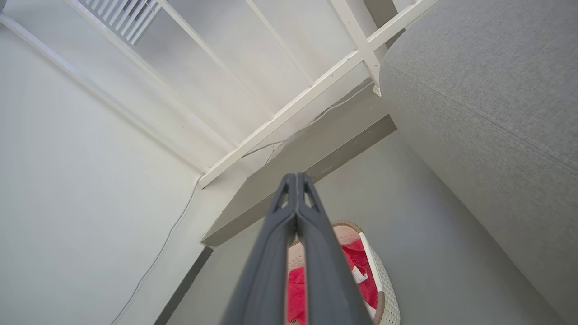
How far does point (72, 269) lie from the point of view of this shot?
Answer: 72.9 centimetres
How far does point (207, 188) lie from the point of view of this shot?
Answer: 100.1 centimetres
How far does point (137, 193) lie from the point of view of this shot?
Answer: 84.4 centimetres
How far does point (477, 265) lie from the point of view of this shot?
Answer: 37.7 centimetres
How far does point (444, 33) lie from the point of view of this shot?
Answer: 30.0 centimetres
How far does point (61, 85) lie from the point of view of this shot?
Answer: 70.7 centimetres
